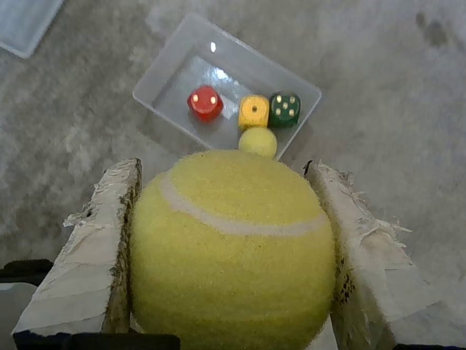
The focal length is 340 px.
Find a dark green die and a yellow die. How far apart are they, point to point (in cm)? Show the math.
Dark green die: pixel (284, 101), depth: about 56.9 cm
Yellow die: pixel (254, 106), depth: about 57.4 cm
Offset in the image plane: about 5.1 cm
Depth offset = 57.4 - 56.9 = 0.5 cm
Distance = sqrt(offset in the image plane^2 + depth offset^2) = sqrt(5.1^2 + 0.5^2) = 5.1 cm
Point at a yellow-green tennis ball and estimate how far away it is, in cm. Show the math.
Position in the image: (258, 139)
Edges: (241, 136), (276, 144)
Size in the image = sqrt((276 - 241)^2 + (144 - 136)^2) = 36 px
Real size: about 6.0 cm
Depth = focal length * real size / size in the image = 340 * 6.0 / 36 = 56.7 cm
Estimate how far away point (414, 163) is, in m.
0.597
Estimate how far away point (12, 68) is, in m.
0.681
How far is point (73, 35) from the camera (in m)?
0.675
